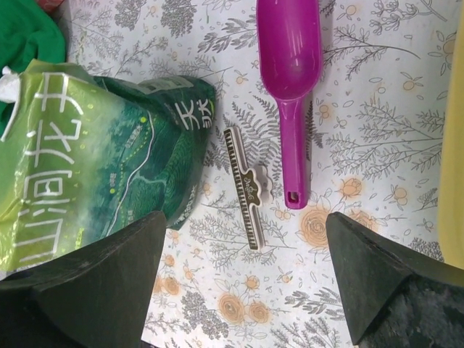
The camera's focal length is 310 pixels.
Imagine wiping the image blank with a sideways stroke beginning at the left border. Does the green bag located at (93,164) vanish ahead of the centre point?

yes

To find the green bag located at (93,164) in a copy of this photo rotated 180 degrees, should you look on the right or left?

right

